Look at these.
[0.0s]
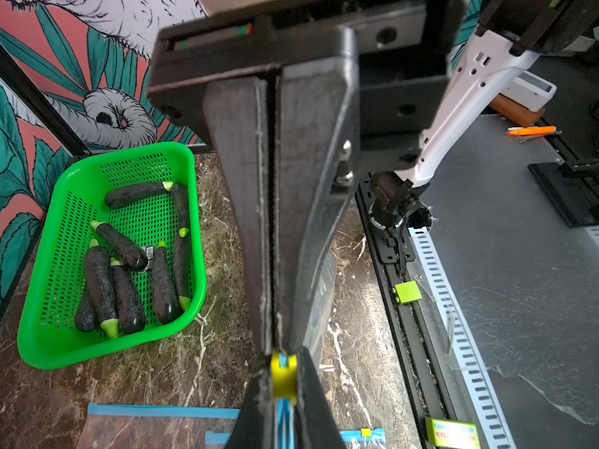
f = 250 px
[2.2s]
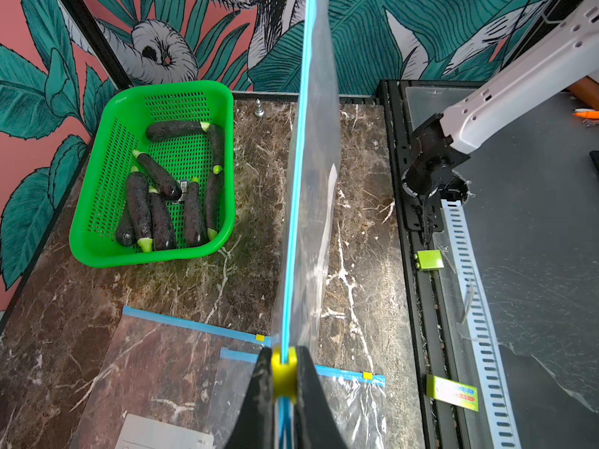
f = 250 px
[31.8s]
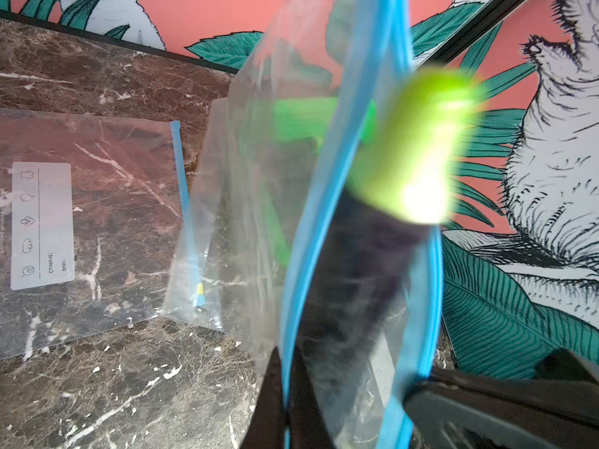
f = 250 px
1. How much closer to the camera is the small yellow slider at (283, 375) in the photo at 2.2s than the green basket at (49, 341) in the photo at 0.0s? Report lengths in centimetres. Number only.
29.9
